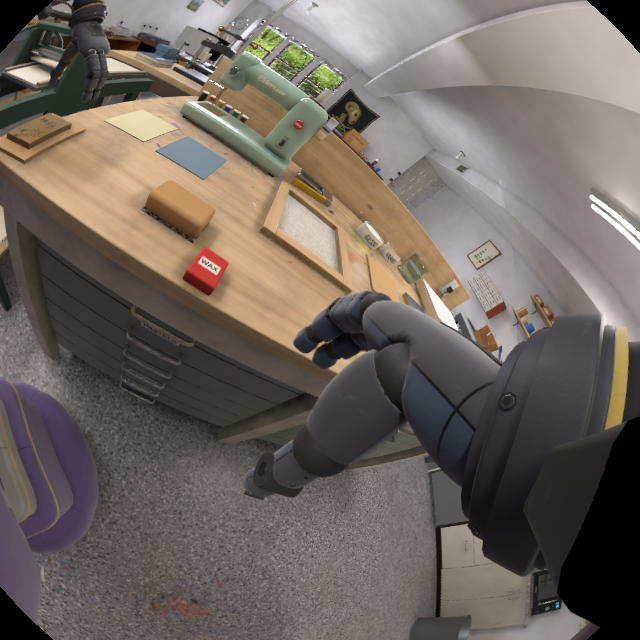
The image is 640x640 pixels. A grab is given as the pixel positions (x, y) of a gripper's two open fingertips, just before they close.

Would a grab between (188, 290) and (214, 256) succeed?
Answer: Yes

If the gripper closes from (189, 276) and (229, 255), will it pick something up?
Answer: No

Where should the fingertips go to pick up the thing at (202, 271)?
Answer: [[185, 260], [224, 286]]

